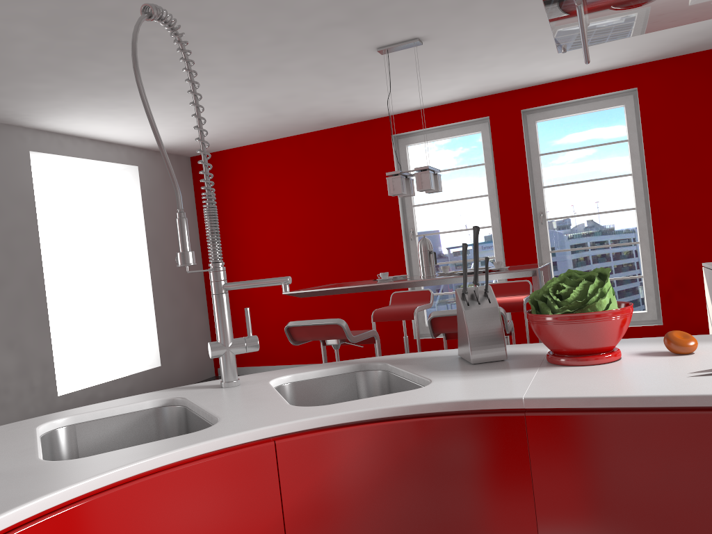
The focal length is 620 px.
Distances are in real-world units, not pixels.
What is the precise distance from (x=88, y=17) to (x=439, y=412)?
3078mm

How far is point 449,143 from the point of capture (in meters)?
6.21

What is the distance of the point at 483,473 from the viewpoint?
113cm

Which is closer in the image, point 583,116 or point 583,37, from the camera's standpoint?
point 583,37

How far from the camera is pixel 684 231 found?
5333mm

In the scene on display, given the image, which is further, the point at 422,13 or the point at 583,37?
the point at 422,13

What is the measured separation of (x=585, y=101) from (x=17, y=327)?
5.30 meters

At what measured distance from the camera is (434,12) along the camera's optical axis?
3.73 meters

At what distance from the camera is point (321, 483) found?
113 centimetres

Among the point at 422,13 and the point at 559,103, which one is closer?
the point at 422,13

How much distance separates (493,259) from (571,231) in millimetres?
776

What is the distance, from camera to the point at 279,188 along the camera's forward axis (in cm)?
683

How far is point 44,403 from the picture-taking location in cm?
513

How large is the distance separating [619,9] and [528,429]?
2.94ft

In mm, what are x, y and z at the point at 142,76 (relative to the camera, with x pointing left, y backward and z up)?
(1483, -4276, 1323)

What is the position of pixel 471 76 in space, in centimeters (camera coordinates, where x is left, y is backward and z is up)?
(-98, -521, 161)

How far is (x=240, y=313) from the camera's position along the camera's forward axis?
7107mm

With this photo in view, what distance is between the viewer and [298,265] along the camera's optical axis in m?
6.79

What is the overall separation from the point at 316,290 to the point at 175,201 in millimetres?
3436

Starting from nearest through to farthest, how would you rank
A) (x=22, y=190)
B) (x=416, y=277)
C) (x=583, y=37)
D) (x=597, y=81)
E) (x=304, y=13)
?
(x=583, y=37) → (x=304, y=13) → (x=416, y=277) → (x=22, y=190) → (x=597, y=81)

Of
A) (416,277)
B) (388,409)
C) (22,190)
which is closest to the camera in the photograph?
(388,409)

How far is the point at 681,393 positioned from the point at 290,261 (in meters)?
5.95

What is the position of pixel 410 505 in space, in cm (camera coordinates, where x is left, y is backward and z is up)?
(-10, -115, -45)
